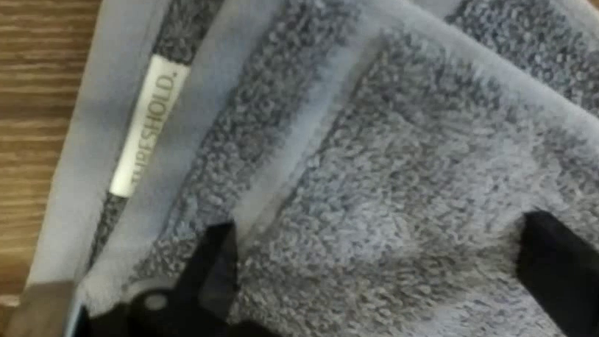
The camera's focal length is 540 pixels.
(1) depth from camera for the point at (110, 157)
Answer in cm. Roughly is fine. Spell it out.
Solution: Fifteen centimetres
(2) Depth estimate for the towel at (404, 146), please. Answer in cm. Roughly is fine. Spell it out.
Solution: Fifteen centimetres
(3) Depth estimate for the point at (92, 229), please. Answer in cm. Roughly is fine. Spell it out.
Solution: Sixteen centimetres
